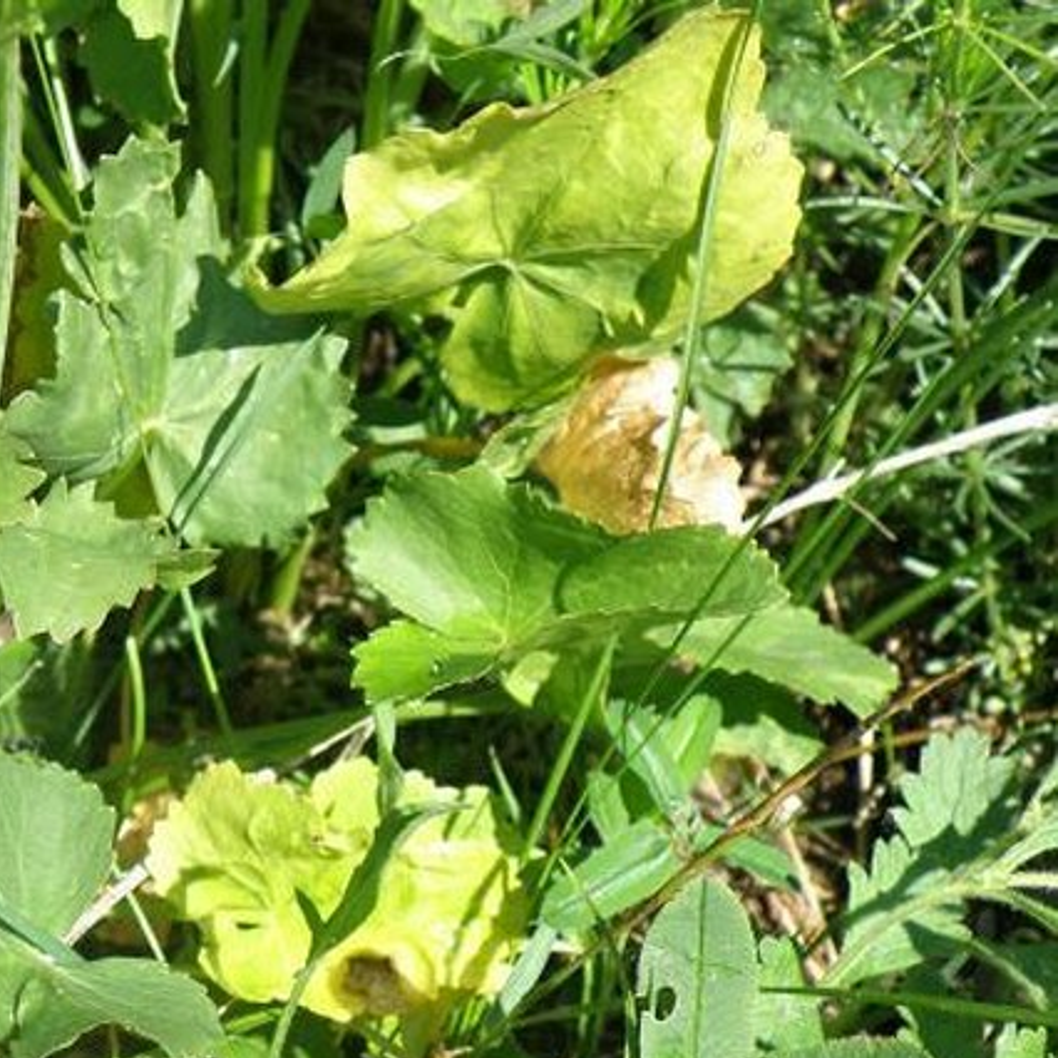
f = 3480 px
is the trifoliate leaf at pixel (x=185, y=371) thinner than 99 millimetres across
yep

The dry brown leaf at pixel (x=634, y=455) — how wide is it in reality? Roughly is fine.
31 millimetres

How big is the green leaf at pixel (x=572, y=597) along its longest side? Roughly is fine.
89 millimetres

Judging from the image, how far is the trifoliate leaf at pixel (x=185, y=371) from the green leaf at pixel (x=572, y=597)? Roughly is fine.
73 millimetres

